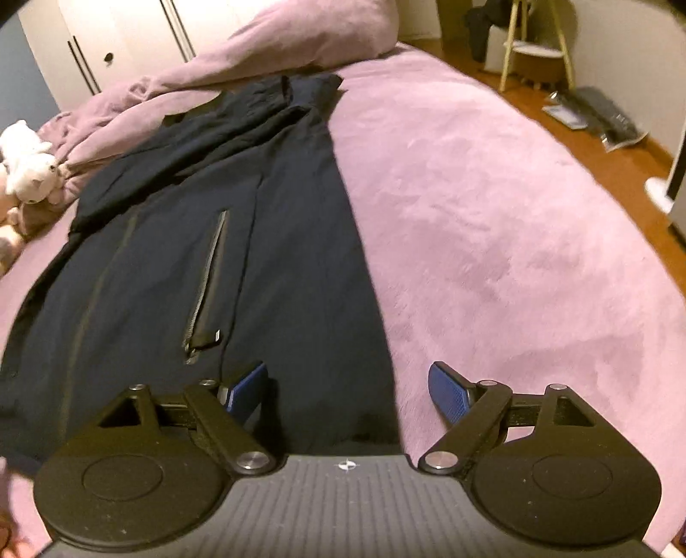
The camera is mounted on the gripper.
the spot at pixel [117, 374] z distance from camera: 0.171 meters.
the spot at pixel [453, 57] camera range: 2.028 meters.
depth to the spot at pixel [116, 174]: 0.433 meters.
